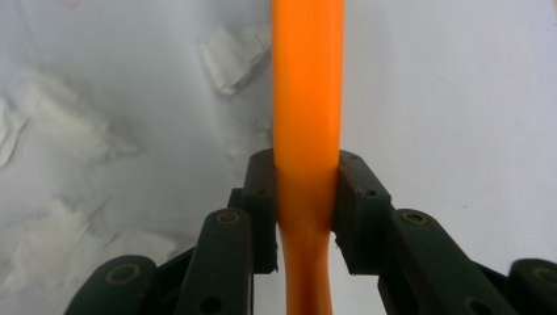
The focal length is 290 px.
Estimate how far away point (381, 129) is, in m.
0.16
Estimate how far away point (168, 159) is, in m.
0.15
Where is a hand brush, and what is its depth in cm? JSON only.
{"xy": [308, 99], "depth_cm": 8.5}
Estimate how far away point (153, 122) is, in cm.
14.5
